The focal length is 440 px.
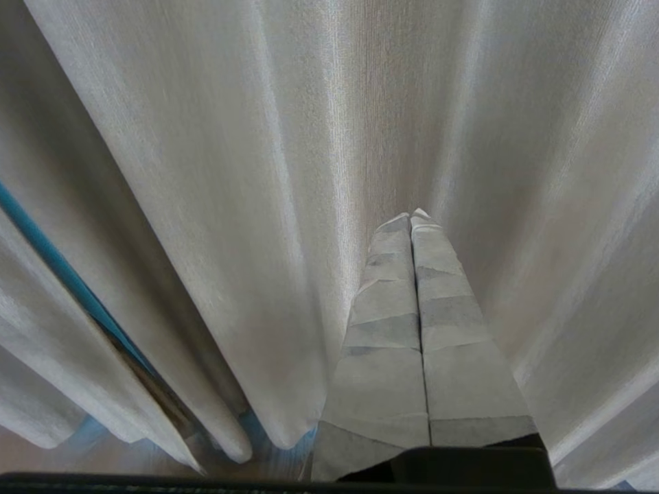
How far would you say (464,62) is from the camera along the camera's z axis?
0.132 metres

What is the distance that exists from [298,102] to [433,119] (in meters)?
0.045

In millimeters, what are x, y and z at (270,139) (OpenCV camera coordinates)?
(-20, -37, 156)

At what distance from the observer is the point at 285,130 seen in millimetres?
153

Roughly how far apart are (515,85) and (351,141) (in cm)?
5.5

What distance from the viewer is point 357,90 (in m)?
0.139

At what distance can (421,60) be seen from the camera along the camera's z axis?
5.25 inches

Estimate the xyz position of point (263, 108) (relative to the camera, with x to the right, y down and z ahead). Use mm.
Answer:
(-21, -46, 149)

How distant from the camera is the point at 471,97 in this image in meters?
0.138

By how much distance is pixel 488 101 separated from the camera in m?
0.138

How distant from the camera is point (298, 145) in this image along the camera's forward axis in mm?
156

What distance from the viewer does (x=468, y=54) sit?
131mm

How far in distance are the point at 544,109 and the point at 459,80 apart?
28 mm

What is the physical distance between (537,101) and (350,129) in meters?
0.060
